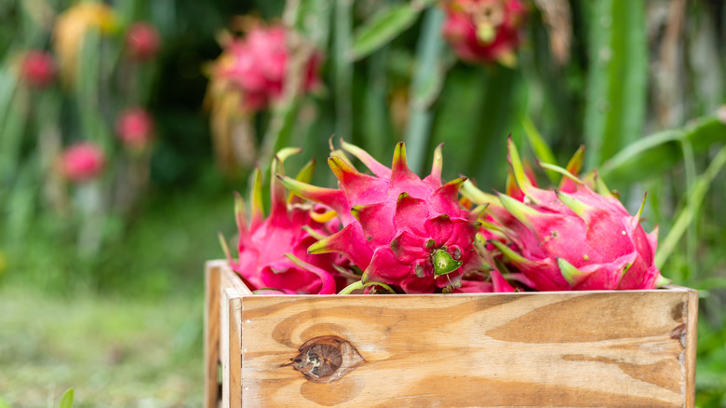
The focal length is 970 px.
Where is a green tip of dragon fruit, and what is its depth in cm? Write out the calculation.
Pixel: (517, 167)
Opposite edges: (507, 138), (527, 194)
Size in pixels = √((527 − 507)² + (194 − 138)²) = 59 px
Real size ≈ 3.8 cm
Depth = focal length × real size ÷ size in pixels = 970 × 3.8 ÷ 59 = 62.5 cm
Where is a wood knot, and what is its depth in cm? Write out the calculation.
Pixel: (326, 359)
Opposite edges: (283, 364), (362, 357)
Size in pixels = √((362 − 283)² + (364 − 357)²) = 79 px
Real size ≈ 4.5 cm
Depth = focal length × real size ÷ size in pixels = 970 × 4.5 ÷ 79 = 55.3 cm
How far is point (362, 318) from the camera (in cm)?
55.4
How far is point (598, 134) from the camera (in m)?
0.911
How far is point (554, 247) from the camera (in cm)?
58.1
